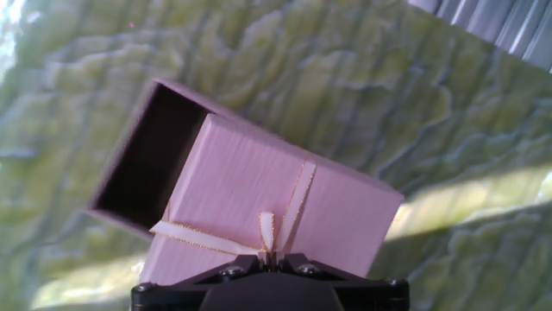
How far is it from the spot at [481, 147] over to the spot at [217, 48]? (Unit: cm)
33.3 centimeters

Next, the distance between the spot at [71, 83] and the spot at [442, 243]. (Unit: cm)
47.3 centimeters

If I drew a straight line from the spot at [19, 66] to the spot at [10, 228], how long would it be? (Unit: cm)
18.3 centimeters

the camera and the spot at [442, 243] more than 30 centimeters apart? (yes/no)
yes

